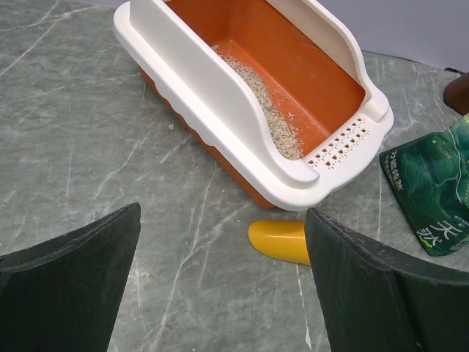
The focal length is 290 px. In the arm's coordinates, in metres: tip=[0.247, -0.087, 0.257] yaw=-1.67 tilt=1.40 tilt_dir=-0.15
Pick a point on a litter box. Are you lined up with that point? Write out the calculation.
Litter box: at (305, 55)
Spot straight below the gripper: (173, 285)
Offset right in the image ~ 0.171 m
Offset up in the image ~ 0.372 m
Image right, in the arm's axes = (cos(yaw), sin(yaw)) = (cos(-1.67), sin(-1.67)) = (-0.099, -0.995)
Image up, in the arm's axes = (-sin(yaw), cos(yaw)) = (0.995, -0.099)
Move = offset right * image right + offset up * image up = 0.171 * (-0.099, -0.995) + 0.372 * (0.995, -0.099) = (0.353, -0.207) m
Target = tip + move = (0.247, -0.087) + (0.353, -0.207) = (0.600, -0.294) m
Length of the move = sqrt(0.353**2 + (-0.207)**2) = 0.409 m
Lined up (within 0.02 m)? 0.409 >= 0.02, so no
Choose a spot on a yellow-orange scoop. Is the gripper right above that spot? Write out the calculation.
Yellow-orange scoop: at (279, 238)
Spot straight below the gripper: (173, 285)
Offset right in the image ~ 0.133 m
Offset up in the image ~ 0.064 m
Image right, in the arm's axes = (cos(yaw), sin(yaw)) = (cos(-1.67), sin(-1.67)) = (-0.099, -0.995)
Image up, in the arm's axes = (-sin(yaw), cos(yaw)) = (0.995, -0.099)
Move = offset right * image right + offset up * image up = 0.133 * (-0.099, -0.995) + 0.064 * (0.995, -0.099) = (0.051, -0.139) m
Target = tip + move = (0.247, -0.087) + (0.051, -0.139) = (0.298, -0.226) m
Length of the move = sqrt(0.051**2 + (-0.139)**2) = 0.148 m
Lined up (within 0.02 m)? 0.148 >= 0.02, so no
